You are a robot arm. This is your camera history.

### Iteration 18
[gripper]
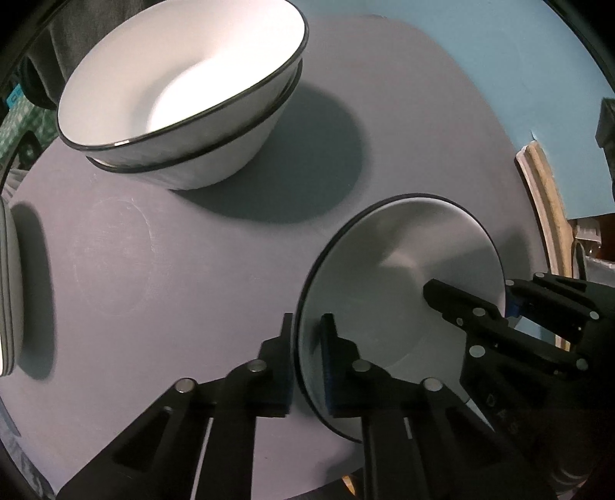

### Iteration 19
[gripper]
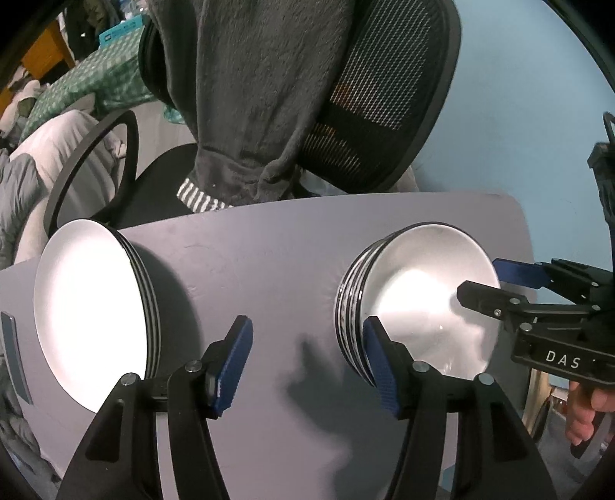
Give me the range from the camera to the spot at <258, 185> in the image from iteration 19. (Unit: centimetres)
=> I'd say 38.4 cm.
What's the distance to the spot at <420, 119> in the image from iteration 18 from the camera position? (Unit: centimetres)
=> Around 16.2 cm.
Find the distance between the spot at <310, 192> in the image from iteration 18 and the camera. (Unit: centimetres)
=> Maybe 14.2 cm.
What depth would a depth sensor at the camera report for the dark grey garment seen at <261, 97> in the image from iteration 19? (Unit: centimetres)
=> Close to 25.1 cm.
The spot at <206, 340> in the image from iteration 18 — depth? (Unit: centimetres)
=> 12.7 cm, roughly.
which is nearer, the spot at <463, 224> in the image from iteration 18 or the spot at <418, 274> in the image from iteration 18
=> The spot at <463, 224> in the image from iteration 18 is closer to the camera.
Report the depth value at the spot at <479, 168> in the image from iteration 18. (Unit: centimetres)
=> It's about 17.3 cm away.
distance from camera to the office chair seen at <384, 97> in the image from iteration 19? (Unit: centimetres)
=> I'd estimate 19.1 cm.
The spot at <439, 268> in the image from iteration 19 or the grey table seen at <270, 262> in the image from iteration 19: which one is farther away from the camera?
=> My answer is the grey table seen at <270, 262> in the image from iteration 19.
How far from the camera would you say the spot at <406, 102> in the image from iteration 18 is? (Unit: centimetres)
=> The spot at <406, 102> in the image from iteration 18 sits about 16.1 cm away.
